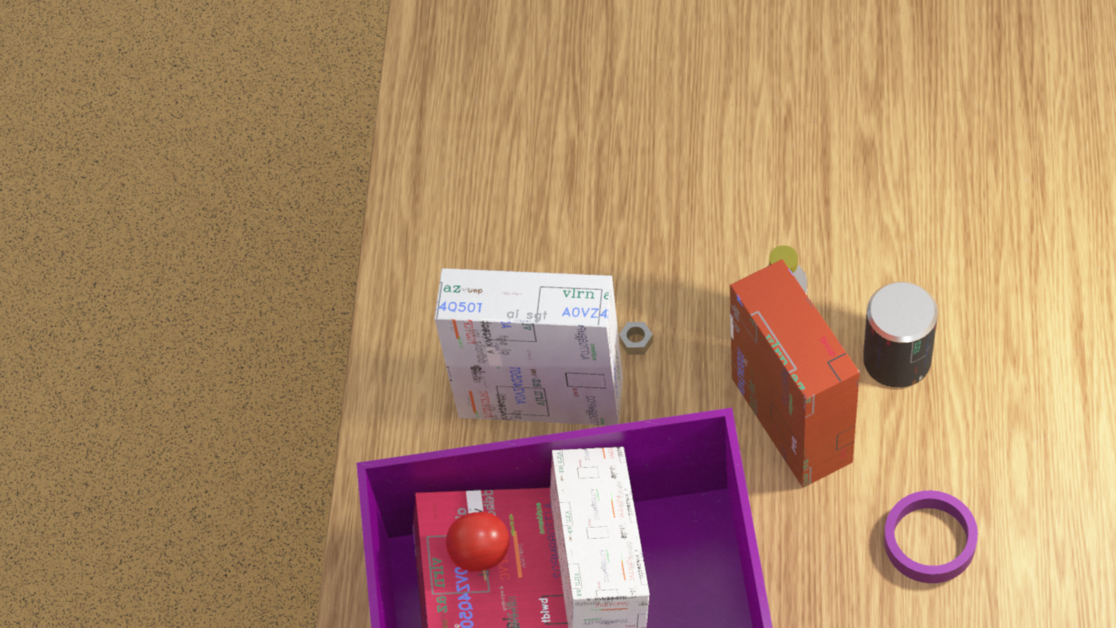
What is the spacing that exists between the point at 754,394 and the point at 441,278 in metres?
0.36

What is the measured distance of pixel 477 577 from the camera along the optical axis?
7.509ft

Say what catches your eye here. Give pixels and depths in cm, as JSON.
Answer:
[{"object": "can", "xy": [899, 334], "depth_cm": 240.5}, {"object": "box", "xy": [598, 539], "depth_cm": 222.7}]

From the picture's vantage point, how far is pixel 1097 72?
268.3 centimetres

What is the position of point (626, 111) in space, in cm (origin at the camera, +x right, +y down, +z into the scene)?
(8.1, -23.7, 270.6)

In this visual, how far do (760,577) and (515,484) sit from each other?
0.983 feet

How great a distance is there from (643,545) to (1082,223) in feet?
2.05

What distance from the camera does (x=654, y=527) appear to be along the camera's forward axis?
243.3 centimetres

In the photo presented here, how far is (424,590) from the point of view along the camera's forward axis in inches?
89.61

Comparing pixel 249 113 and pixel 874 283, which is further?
pixel 249 113

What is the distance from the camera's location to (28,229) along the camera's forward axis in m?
3.82

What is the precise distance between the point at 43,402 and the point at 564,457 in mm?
1571

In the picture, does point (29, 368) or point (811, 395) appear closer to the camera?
point (811, 395)

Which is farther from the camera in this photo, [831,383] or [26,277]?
[26,277]

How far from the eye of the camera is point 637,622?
86.63 inches

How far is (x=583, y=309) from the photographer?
7.623 feet

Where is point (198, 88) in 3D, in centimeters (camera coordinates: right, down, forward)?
(-61.3, -38.6, 393.9)

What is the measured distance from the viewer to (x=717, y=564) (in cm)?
240.6
